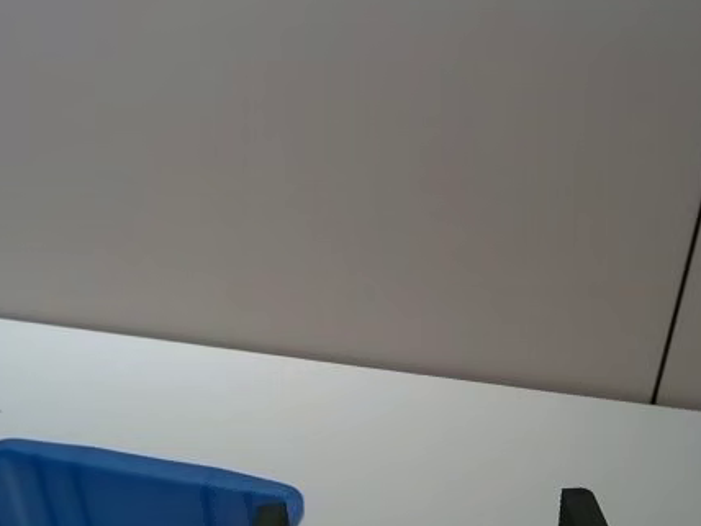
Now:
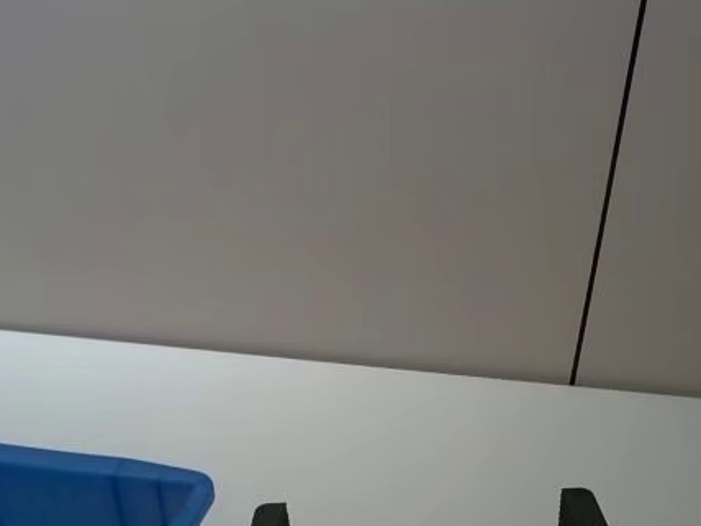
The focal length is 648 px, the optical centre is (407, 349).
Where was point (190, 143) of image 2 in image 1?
[274, 153]
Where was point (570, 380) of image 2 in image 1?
[651, 399]
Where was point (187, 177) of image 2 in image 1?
[270, 187]
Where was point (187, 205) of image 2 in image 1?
[268, 214]
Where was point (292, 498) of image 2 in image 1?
[371, 512]
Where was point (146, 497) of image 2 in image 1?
[236, 507]
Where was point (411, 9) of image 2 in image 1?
[502, 18]
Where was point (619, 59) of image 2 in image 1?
out of view
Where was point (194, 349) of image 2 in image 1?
[269, 357]
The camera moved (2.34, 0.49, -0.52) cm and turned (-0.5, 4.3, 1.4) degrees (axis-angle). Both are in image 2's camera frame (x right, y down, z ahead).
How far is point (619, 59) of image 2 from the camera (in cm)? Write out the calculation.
Match in image 1: out of view, so can't triangulate
Depth ≈ 43.9 cm
